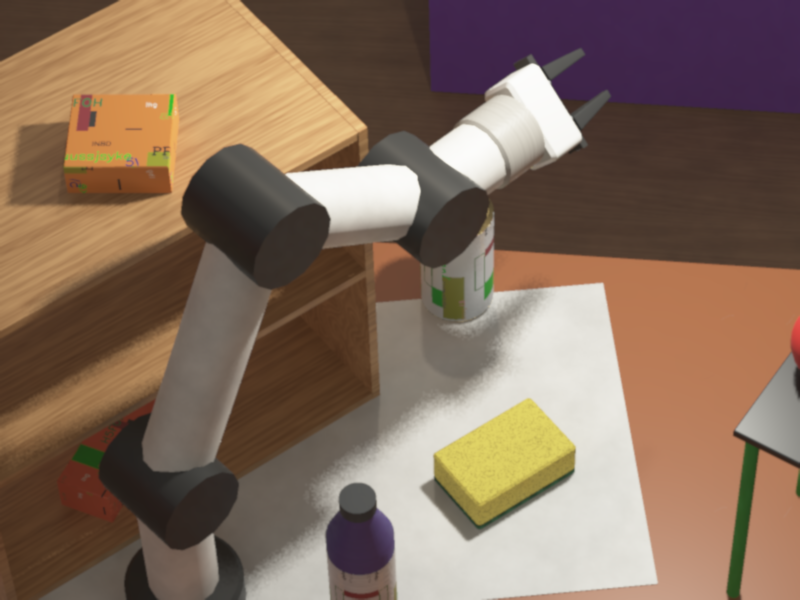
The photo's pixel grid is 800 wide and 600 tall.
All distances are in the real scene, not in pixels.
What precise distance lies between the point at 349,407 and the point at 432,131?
1.343 m

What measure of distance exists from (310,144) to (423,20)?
5.651 feet

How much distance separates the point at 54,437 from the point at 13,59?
1.009ft

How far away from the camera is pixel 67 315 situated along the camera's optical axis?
7.301 feet

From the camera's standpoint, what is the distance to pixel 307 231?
1.976 m

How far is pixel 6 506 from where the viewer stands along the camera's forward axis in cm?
231.3

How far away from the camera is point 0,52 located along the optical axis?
12.426 ft

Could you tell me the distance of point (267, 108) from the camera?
7.005 feet

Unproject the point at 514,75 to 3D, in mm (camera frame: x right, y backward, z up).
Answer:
(93, -2177, 181)

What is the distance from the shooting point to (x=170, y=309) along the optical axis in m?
2.227

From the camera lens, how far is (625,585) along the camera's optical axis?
2.257 meters

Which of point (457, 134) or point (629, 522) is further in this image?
point (629, 522)

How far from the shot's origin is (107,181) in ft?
6.796

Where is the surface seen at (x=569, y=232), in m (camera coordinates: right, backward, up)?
(0.224, -3.552, 0.089)

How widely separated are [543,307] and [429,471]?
20.9 centimetres

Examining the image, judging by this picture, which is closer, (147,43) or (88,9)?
(147,43)

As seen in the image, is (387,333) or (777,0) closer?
(387,333)
